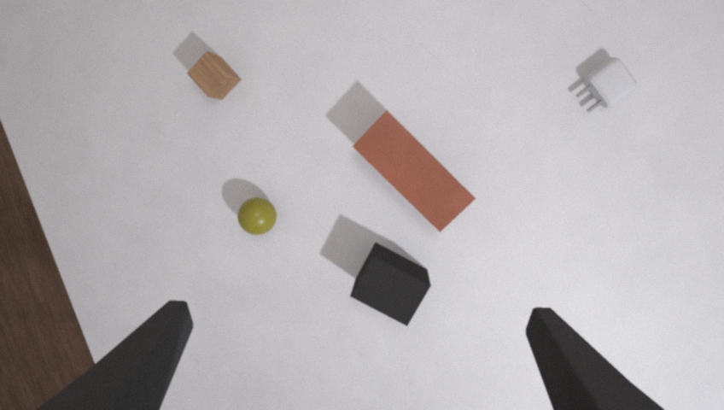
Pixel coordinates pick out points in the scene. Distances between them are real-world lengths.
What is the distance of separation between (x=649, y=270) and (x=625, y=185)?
0.327 feet

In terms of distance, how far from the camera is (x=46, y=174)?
1.542 ft

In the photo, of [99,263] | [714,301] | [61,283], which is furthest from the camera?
[61,283]

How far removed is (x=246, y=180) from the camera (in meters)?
0.447

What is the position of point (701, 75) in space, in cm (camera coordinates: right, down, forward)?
(34.1, -13.0, 38.4)

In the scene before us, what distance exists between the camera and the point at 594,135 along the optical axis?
403 millimetres

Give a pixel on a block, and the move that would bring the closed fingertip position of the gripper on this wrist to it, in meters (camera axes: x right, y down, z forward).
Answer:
(413,171), offset (0.053, -0.070, 0.260)

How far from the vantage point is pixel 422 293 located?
39.5 centimetres

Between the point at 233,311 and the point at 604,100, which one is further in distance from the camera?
the point at 233,311

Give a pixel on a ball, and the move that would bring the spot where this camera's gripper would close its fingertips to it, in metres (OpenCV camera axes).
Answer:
(257, 216), offset (-0.111, -0.023, 0.287)

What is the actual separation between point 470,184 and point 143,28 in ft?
1.325

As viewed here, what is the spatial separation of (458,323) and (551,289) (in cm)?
11.2

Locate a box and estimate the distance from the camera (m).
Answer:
(391, 284), 0.396 m

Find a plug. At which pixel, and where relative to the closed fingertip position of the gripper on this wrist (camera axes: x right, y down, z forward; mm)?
[609, 84], offset (244, -155, 253)

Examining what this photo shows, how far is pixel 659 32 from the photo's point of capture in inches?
15.00

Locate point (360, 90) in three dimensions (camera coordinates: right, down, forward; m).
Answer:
(-0.001, -0.125, 0.418)

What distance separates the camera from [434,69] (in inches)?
16.02

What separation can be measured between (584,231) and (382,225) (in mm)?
222

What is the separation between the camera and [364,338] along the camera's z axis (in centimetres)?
46.7

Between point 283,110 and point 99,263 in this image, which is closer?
point 283,110

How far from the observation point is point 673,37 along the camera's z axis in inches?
14.98

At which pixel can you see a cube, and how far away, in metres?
(213, 76), 0.397 metres
